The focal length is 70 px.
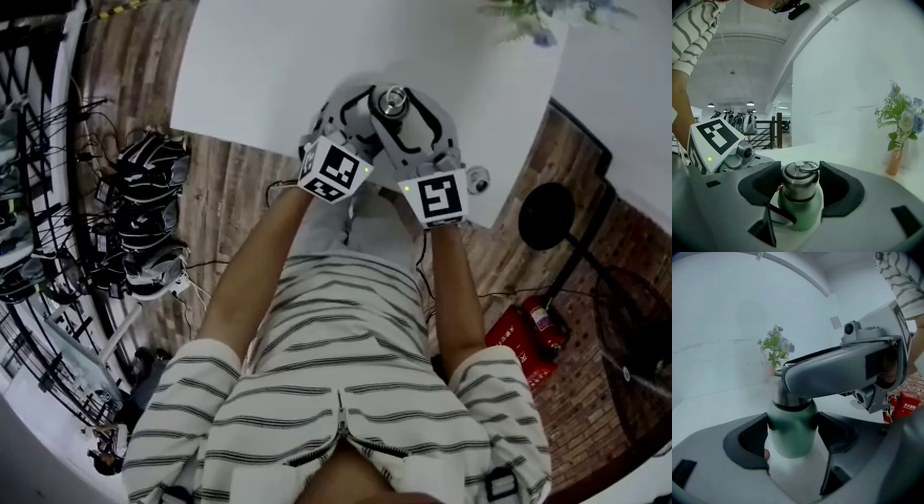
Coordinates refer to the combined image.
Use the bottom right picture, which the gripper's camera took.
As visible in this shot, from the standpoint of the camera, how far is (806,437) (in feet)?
0.31

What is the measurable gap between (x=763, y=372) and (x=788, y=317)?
1.620 ft

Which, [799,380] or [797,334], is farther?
[797,334]

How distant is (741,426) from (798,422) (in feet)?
0.21

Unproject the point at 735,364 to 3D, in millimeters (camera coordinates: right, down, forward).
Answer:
(-357, -78, 337)

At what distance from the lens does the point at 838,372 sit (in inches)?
1.62

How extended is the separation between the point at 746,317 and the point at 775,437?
590 millimetres

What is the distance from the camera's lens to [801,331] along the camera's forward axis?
0.64 metres

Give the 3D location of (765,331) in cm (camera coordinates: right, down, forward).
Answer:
(-21.4, -31.9, 42.0)

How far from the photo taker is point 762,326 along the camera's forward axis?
1.316 ft

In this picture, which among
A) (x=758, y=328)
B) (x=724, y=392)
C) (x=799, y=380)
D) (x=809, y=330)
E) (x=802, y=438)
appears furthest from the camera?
(x=809, y=330)

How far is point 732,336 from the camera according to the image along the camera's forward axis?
11.58 inches

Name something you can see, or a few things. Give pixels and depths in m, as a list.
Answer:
- green bottle [792, 439]: 0.088 m

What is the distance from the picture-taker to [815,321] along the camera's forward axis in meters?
0.77

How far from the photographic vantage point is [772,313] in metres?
0.42

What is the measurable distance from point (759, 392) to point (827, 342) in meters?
1.11

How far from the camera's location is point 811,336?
0.75 m

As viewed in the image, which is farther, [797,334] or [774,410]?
[797,334]
